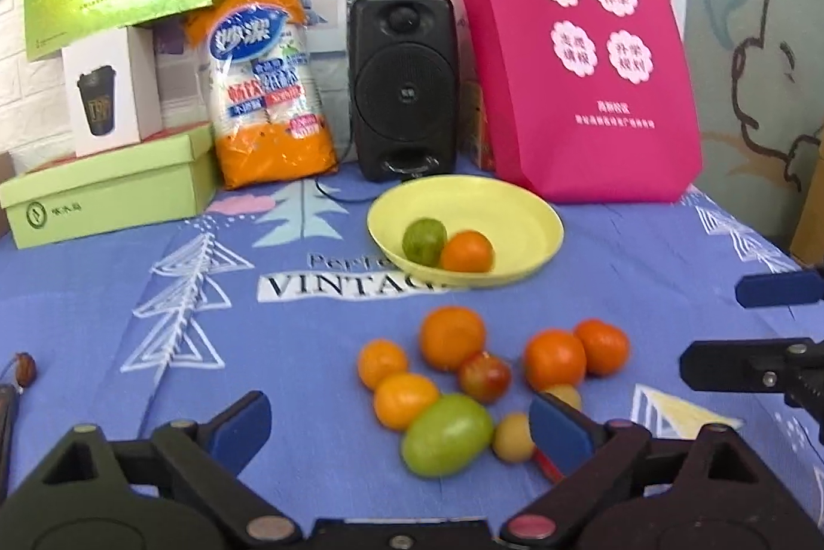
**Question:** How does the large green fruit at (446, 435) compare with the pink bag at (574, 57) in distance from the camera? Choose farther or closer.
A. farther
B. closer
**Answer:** B.

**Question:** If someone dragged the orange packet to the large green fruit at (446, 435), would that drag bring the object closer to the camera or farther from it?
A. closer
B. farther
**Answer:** A.

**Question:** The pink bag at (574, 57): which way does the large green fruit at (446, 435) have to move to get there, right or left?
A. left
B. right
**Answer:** B.

